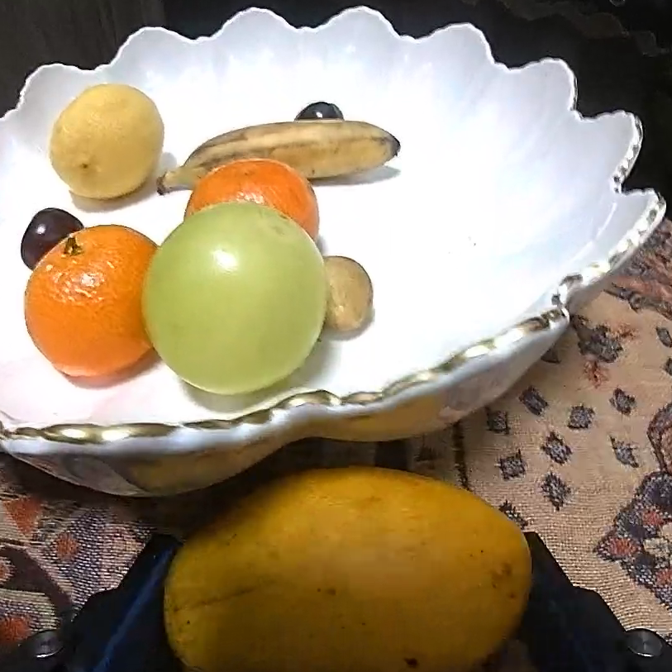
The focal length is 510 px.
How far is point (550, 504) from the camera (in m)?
0.128
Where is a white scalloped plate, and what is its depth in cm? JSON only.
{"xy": [498, 215], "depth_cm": 18.0}
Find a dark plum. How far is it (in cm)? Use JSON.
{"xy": [53, 222], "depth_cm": 16.6}
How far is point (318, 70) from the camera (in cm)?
23.5
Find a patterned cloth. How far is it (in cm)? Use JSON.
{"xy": [645, 450], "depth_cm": 13.7}
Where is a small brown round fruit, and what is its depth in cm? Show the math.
Pixel: (346, 278)
Edge pixels: (348, 258), (348, 332)
Size in pixels = 332 - 258 = 74 px
True size ≈ 2.3 cm
Depth = focal length × true size / size in pixels = 510 × 2.3 / 74 = 15.9 cm
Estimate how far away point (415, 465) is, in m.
0.136
